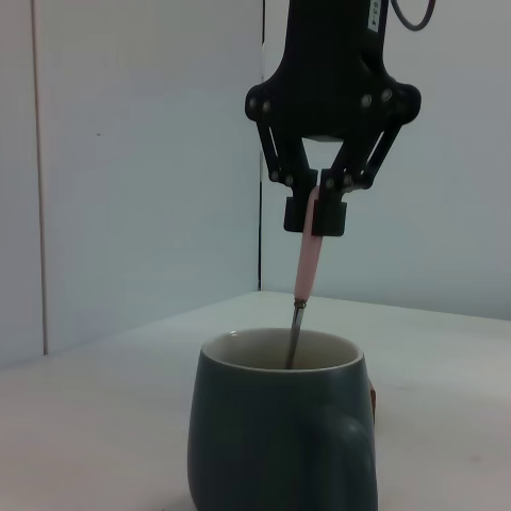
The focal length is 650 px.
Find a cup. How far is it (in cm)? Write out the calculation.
Pixel: (280, 427)
Edges: (192, 406), (371, 406)
Apparent span = 371 - 192 = 179 px
Actual span ≈ 8.1 cm
Depth = focal length * actual span / apparent span = 650 * 8.1 / 179 = 29.4 cm
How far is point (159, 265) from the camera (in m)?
0.759
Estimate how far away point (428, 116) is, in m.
0.831
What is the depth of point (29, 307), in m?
0.600
